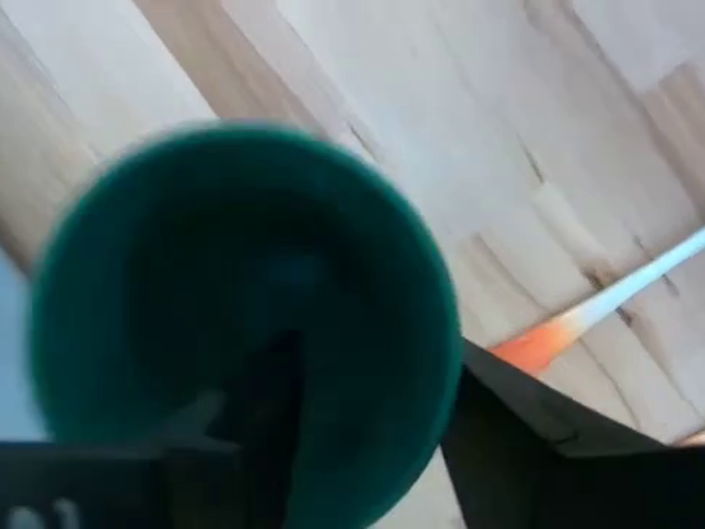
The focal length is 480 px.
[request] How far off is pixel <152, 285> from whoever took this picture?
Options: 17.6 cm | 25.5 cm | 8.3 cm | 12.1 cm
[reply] 12.1 cm
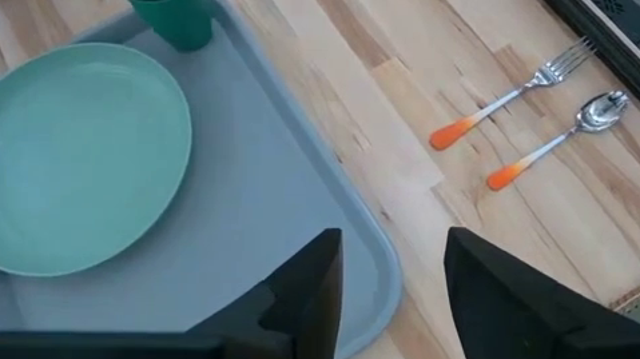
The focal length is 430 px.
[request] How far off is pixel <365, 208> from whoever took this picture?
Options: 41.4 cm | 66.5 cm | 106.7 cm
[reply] 41.4 cm
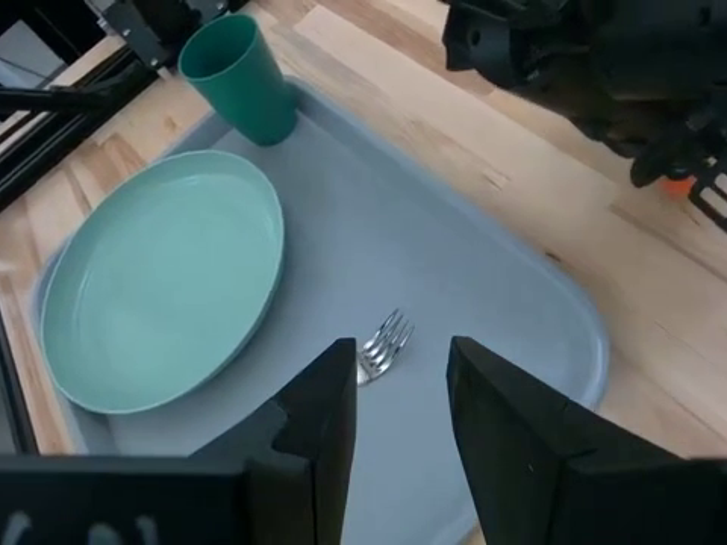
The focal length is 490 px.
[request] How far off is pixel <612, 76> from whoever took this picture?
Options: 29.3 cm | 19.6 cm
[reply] 19.6 cm
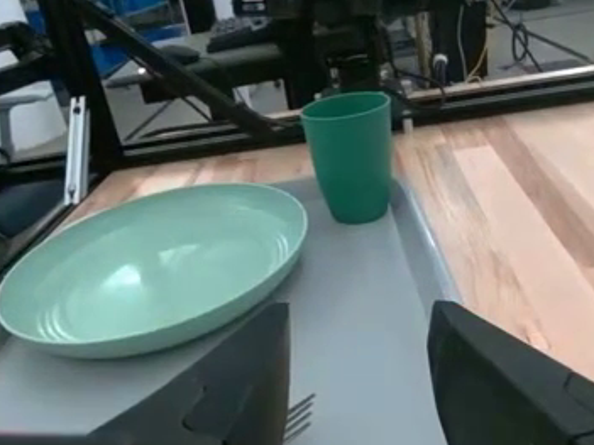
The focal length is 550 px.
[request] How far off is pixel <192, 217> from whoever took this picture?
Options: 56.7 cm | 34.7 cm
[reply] 56.7 cm
